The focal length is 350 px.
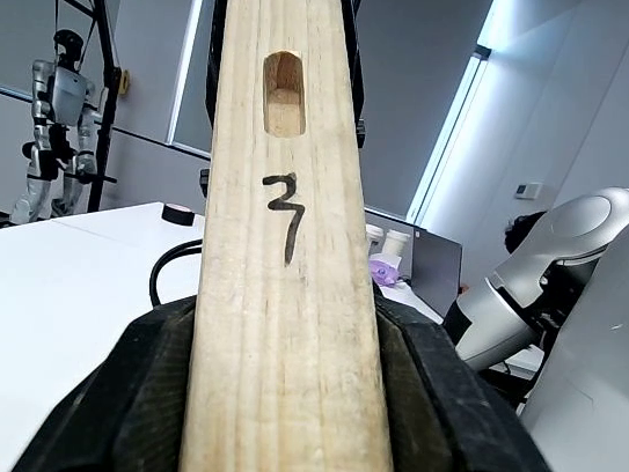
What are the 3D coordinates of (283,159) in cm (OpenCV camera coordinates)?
(-0.9, -2.1, 9.7)

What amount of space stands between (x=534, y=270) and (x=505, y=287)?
26mm

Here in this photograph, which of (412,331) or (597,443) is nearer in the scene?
(412,331)

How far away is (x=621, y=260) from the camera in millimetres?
212

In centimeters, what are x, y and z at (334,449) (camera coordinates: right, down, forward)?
(0.4, 3.9, 6.1)

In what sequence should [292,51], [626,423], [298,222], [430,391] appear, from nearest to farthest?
1. [430,391]
2. [298,222]
3. [292,51]
4. [626,423]

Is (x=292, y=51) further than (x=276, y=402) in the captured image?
Yes

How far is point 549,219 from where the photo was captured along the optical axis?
0.960 feet

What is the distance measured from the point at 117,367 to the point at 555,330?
0.314 m

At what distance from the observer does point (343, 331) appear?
0.241 ft

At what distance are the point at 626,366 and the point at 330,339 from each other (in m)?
0.189

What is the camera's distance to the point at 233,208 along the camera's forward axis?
88mm

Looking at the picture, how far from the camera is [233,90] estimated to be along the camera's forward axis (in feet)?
0.358

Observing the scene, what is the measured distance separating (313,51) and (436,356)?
0.099 metres

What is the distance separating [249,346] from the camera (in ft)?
0.230

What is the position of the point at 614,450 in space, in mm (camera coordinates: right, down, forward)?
(144, 103, 165)

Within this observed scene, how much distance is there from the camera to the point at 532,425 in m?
0.214

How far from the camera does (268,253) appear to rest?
0.082m

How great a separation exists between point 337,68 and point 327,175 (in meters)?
0.041

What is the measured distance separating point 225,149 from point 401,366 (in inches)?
2.80

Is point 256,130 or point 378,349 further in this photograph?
point 256,130

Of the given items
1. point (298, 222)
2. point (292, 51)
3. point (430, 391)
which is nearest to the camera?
point (430, 391)

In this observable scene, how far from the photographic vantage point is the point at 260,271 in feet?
0.261
